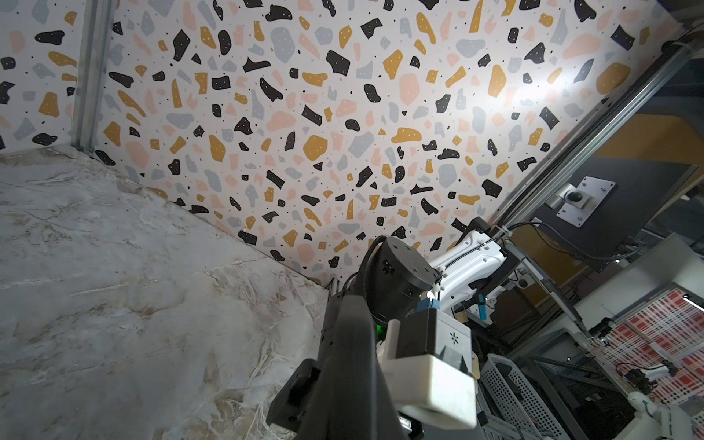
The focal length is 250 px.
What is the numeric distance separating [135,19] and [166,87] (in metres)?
0.121

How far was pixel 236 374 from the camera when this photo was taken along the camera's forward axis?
423 mm

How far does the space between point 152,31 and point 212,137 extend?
218mm

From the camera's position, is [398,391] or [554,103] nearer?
[398,391]

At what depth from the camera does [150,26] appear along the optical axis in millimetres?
530

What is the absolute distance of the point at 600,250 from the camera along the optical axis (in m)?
0.524

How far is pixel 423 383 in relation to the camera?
110 mm

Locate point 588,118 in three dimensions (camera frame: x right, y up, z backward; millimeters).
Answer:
(586, 259, -600)

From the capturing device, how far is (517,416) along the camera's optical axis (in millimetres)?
922

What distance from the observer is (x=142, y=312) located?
16.10 inches

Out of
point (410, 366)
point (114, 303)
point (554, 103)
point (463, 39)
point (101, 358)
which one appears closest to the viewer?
point (410, 366)

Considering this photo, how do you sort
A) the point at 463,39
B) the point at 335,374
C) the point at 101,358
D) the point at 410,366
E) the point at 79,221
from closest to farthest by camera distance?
the point at 335,374
the point at 410,366
the point at 101,358
the point at 79,221
the point at 463,39

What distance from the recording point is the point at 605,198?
22.50 inches

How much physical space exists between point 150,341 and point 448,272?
0.466 m

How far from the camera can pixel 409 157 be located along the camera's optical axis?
65.7 centimetres

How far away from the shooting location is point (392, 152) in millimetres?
652

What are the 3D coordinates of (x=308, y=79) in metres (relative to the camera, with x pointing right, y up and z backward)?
(-0.092, 0.336, -0.584)

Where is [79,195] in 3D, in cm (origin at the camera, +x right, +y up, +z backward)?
(-53.5, 6.9, -49.4)

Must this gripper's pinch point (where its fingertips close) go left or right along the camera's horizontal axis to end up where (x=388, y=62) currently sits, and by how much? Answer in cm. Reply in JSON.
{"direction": "right", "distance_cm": 9.8}

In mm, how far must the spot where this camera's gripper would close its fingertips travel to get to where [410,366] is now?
41

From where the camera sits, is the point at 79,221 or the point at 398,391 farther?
the point at 79,221

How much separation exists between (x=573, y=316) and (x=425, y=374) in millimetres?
725

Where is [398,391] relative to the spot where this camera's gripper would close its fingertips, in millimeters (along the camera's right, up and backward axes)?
(26, -21, -26)

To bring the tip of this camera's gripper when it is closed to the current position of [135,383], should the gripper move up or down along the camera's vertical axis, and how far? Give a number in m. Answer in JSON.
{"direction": "down", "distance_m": 0.144}

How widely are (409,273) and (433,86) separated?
550 mm

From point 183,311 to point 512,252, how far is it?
0.580m

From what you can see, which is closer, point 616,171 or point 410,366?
point 410,366
